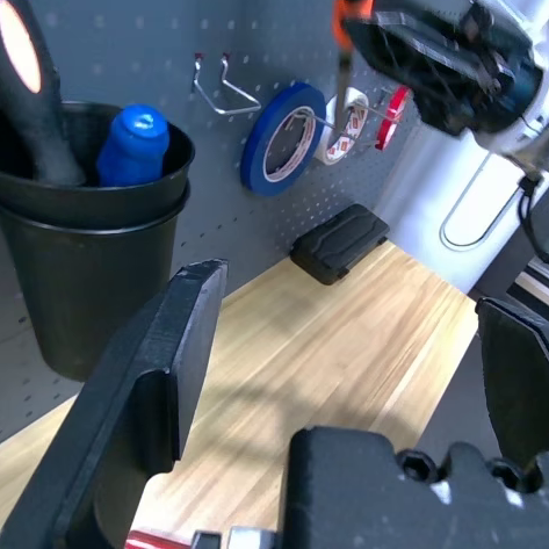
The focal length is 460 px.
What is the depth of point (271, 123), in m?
0.39
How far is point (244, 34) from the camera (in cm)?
33.1
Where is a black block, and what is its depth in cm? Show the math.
Pixel: (339, 243)
Edge pixels: (322, 222), (357, 263)
Apparent span = √((357 - 322)² + (263 - 222)²) = 54 px
Actual span ≈ 8.6 cm
Distance = focal length · actual span / apparent span = 460 · 8.6 / 54 = 73.3 cm
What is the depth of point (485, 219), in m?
1.06
